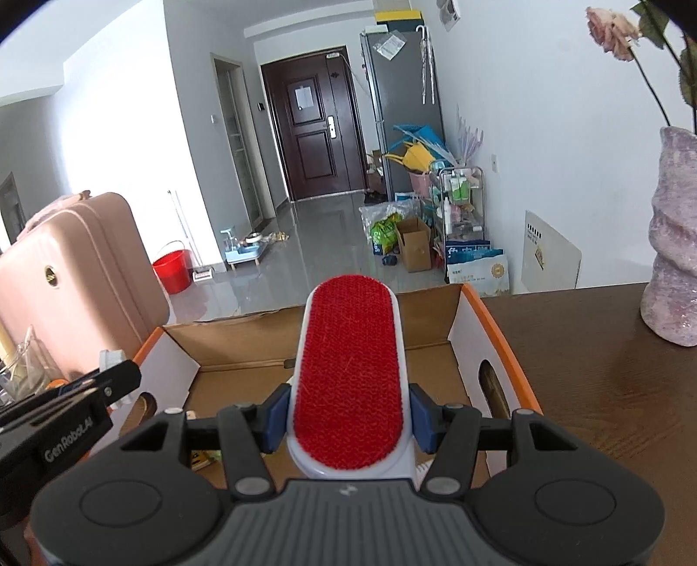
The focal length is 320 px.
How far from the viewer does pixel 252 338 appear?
326 mm

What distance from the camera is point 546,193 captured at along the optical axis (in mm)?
926

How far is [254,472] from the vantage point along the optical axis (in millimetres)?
60

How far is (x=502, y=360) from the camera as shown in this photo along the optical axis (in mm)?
208

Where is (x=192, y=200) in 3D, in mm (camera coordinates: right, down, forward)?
(-1288, -935, 2328)

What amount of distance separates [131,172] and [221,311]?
1570mm

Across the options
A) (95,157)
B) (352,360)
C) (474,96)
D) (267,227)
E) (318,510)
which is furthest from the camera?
(267,227)

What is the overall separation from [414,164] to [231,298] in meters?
1.676

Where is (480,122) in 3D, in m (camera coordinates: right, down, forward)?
(0.706, -1.037, 1.428)

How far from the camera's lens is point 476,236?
1.736 metres

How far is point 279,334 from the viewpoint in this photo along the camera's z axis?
0.323 meters

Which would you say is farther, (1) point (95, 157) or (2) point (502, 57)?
(1) point (95, 157)

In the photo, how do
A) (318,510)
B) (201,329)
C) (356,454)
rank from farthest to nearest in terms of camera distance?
1. (201,329)
2. (356,454)
3. (318,510)

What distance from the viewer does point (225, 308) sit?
2.201 m

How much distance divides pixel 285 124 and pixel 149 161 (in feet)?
7.653

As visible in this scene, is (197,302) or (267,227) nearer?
(197,302)

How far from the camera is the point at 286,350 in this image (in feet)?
1.095

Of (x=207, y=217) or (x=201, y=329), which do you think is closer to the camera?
(x=201, y=329)

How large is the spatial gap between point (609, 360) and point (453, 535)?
0.332 metres

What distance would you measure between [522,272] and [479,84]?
1.016m

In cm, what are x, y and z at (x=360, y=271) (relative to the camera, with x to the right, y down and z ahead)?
(7.9, -30.4, 227.5)

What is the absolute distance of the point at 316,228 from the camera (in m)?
3.252

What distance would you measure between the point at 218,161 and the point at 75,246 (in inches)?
111.46
